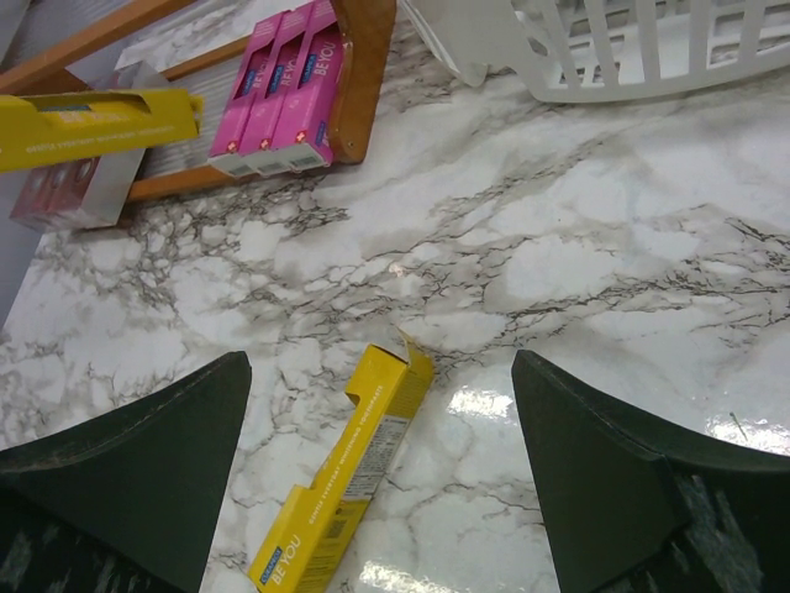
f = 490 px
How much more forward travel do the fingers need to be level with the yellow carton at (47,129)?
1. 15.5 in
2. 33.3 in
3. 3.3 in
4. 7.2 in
4

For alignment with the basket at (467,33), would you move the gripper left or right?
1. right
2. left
1

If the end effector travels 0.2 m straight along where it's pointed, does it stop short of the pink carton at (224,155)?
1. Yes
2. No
1

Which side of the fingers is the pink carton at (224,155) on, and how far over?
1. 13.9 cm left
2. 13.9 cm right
1

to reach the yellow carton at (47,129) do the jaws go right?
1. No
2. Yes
1

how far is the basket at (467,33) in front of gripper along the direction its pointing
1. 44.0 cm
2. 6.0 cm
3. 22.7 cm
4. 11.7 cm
3

